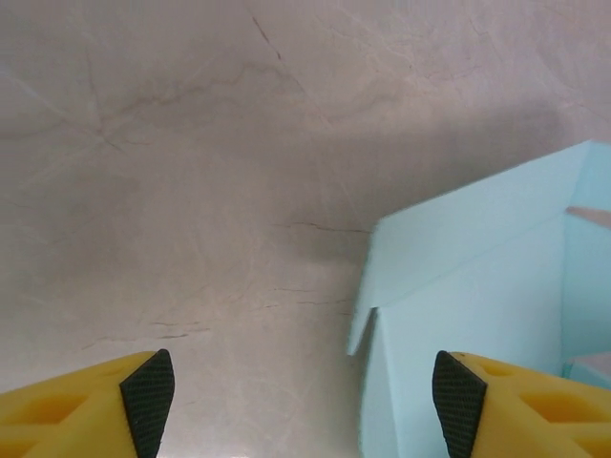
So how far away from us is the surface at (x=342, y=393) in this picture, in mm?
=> 166mm.
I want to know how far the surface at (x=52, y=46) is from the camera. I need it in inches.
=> 4.3in.
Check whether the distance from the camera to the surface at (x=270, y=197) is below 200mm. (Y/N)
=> Y.
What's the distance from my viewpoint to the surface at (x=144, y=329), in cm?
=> 12.5cm.
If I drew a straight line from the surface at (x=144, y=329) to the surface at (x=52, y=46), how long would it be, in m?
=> 0.091m.
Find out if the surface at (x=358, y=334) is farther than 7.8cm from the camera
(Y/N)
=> Y.
